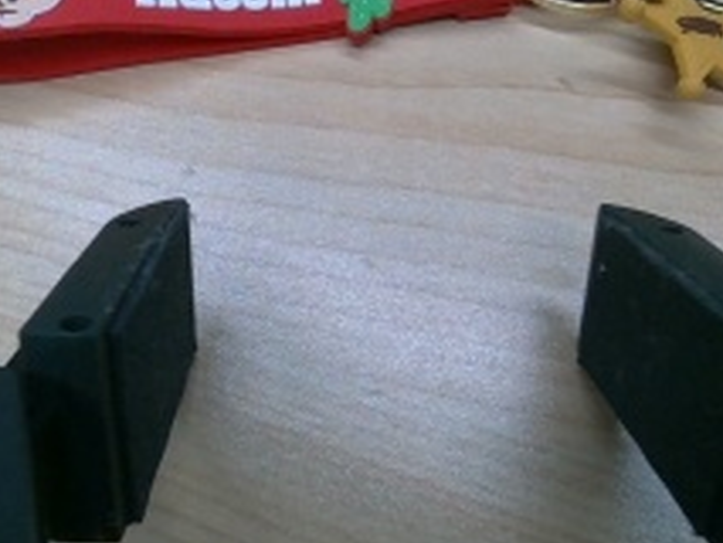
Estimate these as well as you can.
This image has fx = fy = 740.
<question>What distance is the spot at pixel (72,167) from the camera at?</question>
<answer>Maybe 5 inches.</answer>
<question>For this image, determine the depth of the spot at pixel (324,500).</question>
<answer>Somewhere near 4 inches.</answer>
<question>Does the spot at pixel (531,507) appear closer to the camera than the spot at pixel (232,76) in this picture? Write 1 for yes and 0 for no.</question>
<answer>1</answer>
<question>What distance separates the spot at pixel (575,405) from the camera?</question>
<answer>Roughly 4 inches.</answer>
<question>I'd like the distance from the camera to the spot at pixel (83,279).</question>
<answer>Roughly 3 inches from the viewpoint.</answer>
